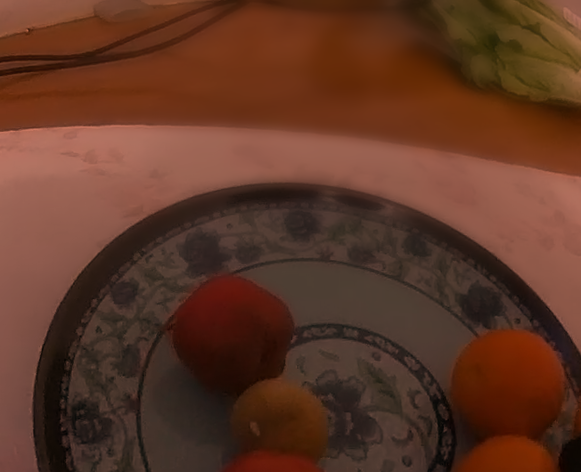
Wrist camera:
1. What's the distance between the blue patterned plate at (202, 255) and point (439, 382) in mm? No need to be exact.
89
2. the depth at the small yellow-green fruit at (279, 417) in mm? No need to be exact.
125
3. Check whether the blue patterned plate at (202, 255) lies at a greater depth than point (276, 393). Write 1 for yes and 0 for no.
1
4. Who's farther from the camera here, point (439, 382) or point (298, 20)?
point (298, 20)
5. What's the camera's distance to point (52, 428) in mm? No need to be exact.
116
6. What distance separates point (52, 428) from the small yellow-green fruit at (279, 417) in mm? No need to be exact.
56
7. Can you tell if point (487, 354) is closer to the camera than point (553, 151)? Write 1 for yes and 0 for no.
1
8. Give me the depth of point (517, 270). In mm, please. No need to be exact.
233
